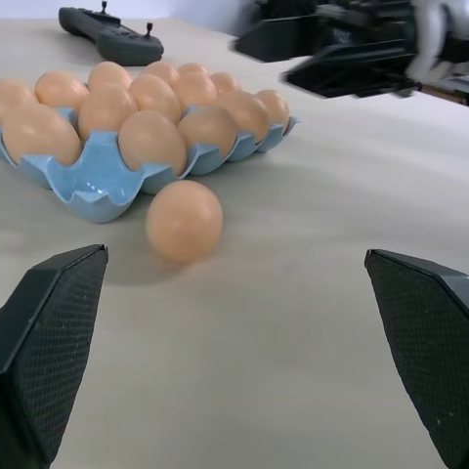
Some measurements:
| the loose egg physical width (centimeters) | 4 |
